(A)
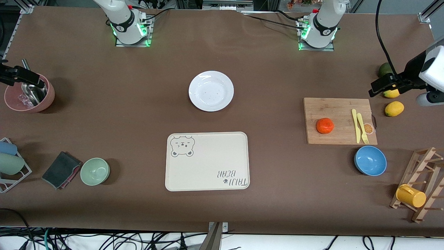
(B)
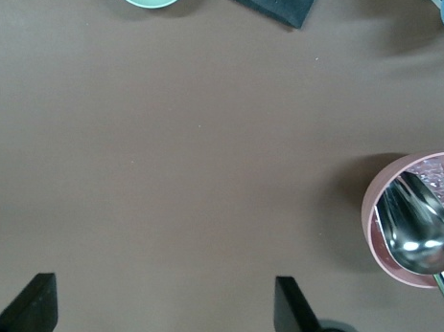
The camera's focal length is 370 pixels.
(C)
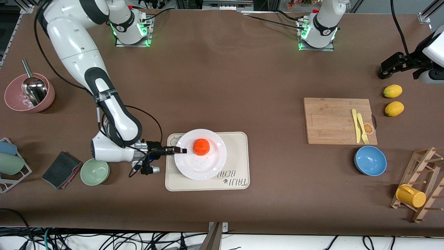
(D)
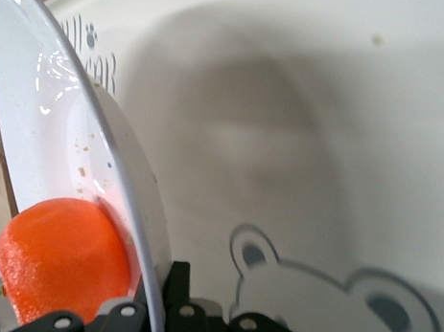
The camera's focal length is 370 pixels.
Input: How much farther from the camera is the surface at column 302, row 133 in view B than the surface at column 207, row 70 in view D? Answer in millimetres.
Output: 382 mm.
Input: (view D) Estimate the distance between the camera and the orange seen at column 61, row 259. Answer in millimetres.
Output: 169 mm.
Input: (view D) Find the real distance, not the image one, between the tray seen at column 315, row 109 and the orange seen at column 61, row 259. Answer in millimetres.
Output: 131 mm.
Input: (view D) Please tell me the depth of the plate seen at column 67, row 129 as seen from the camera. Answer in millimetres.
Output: 213 mm.
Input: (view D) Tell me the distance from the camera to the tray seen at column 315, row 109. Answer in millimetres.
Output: 147 mm.
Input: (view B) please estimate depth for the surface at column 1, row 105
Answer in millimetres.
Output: 533 mm.
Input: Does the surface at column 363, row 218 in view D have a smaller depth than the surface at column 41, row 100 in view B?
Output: Yes.
